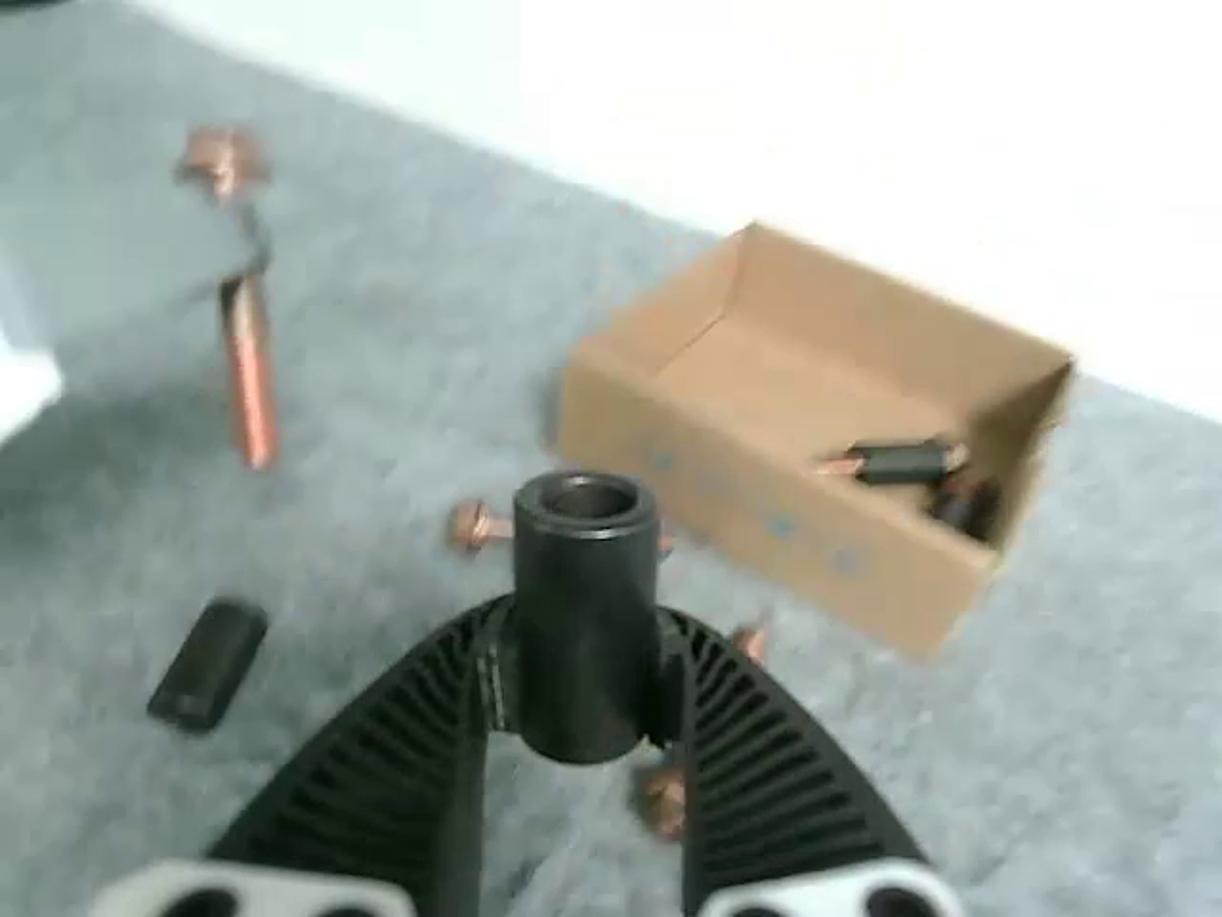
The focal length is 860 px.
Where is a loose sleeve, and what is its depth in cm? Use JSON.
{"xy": [209, 660], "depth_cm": 22.9}
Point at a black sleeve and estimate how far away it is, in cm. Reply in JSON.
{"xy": [579, 612], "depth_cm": 10.7}
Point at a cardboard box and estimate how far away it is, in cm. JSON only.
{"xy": [764, 507], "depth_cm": 27.6}
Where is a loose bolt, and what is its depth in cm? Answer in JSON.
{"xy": [470, 526], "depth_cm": 27.9}
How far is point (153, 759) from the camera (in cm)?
22.0
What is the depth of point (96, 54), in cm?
55.8
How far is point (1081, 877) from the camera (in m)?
0.232
